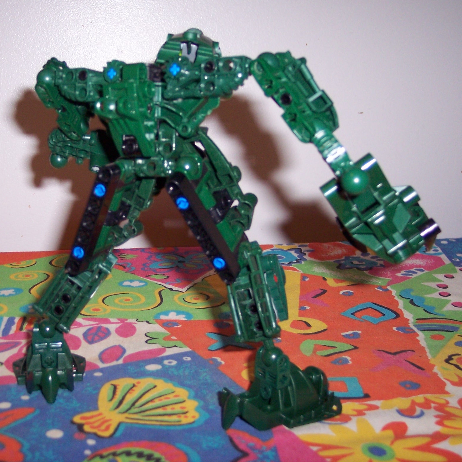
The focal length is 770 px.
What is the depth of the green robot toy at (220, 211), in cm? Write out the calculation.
Opposite edges: (51, 61), (338, 412)
Real size ≈ 21.4 cm
Apparent size = sqrt((338 - 51)^2 + (412 - 61)^2) = 453 px
Depth = focal length * real size / apparent size = 770 * 21.4 / 453 = 36.4 cm
